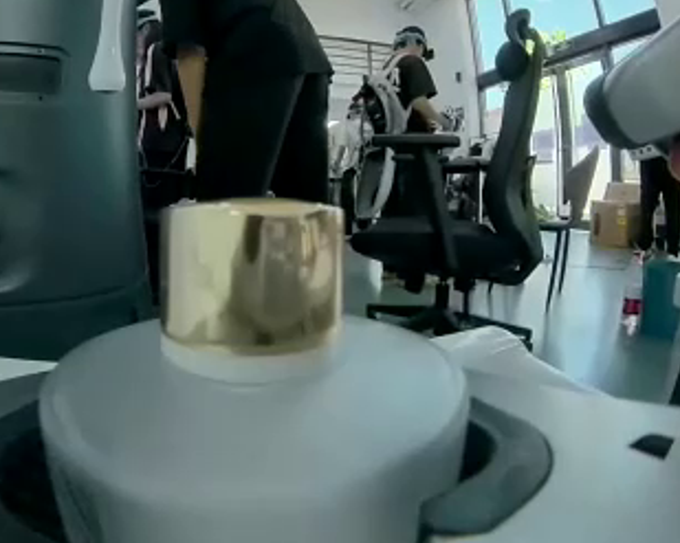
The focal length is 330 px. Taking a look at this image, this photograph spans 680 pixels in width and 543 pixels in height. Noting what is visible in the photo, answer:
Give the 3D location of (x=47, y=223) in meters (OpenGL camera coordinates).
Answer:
(-0.274, 0.034, -0.236)

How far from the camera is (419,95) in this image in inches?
63.86

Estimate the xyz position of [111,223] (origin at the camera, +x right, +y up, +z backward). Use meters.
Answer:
(-0.246, 0.044, -0.302)

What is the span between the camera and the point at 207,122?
788 millimetres

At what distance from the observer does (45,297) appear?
24.7 cm

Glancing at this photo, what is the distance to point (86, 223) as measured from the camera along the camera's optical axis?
10.67 inches

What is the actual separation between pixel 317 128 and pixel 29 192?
0.88 metres

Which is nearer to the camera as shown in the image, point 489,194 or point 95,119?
point 95,119

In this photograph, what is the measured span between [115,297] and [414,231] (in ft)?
2.62

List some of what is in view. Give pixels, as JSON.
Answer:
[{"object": "white bottle", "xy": [258, 436]}]

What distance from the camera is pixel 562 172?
441.8cm

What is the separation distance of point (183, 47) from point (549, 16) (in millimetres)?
5616

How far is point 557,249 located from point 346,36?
16.752 feet

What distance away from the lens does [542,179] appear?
470.0 cm

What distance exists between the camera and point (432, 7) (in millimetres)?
5156

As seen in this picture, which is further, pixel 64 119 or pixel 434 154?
pixel 434 154

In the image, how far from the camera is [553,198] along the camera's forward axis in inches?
181.34

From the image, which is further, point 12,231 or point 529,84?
point 529,84
